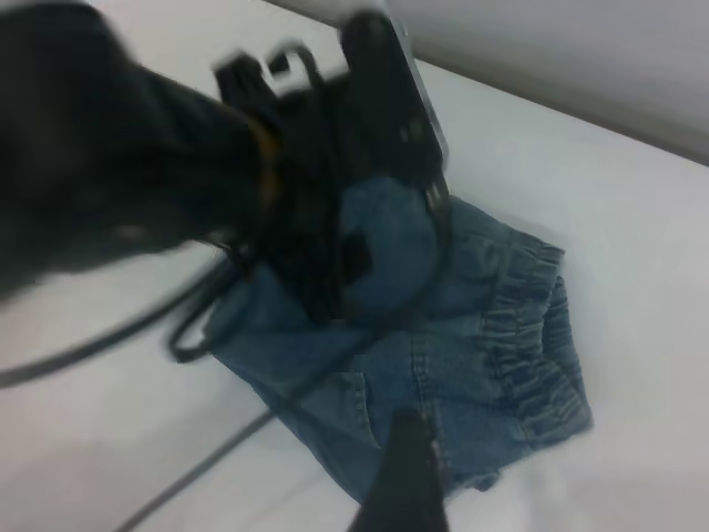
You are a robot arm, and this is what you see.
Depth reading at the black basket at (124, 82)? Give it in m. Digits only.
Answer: No black basket visible
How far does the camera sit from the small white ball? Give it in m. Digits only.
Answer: Can't see any small white ball
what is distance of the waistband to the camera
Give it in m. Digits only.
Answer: 0.50
